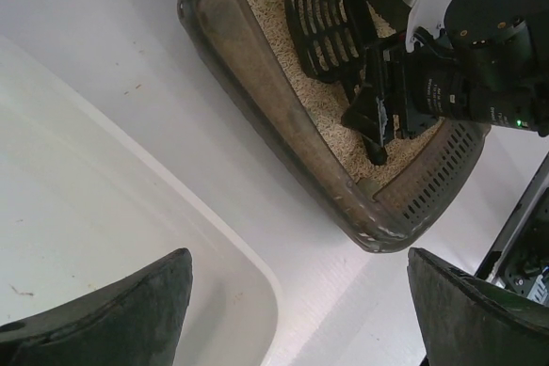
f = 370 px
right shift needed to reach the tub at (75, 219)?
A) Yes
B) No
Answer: B) No
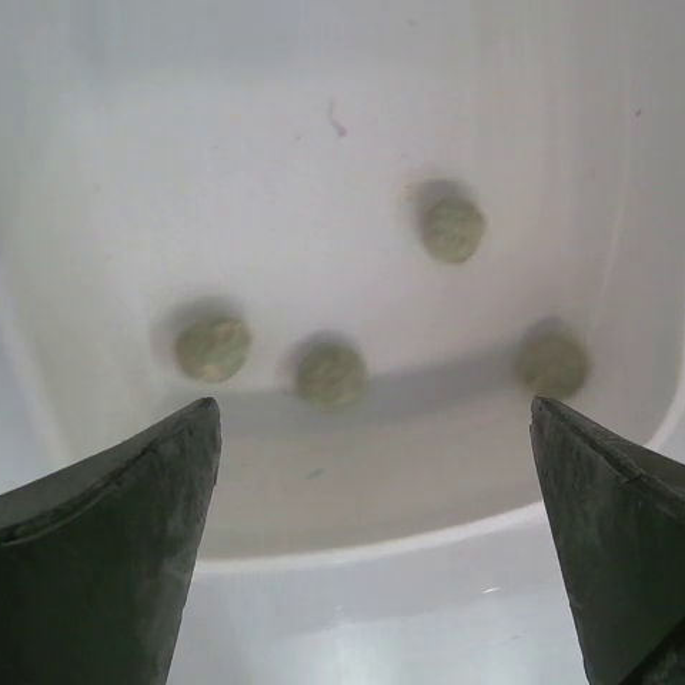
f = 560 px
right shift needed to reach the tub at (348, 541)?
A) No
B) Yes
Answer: A) No
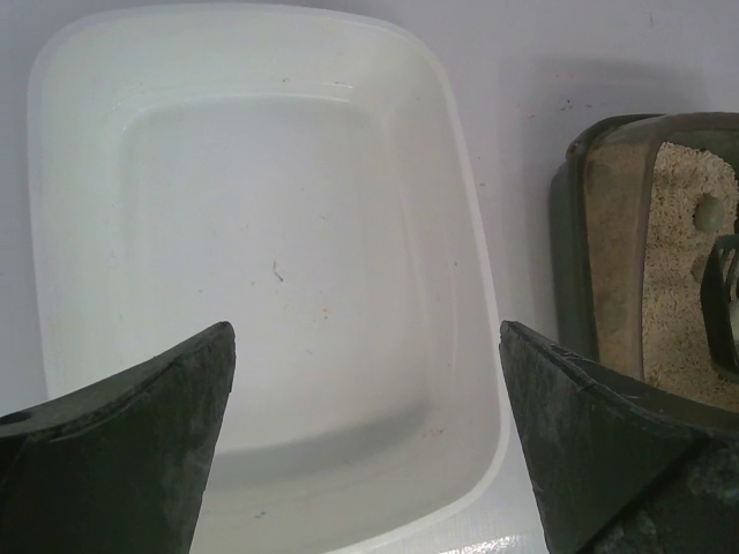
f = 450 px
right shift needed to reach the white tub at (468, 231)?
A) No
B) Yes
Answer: B) Yes
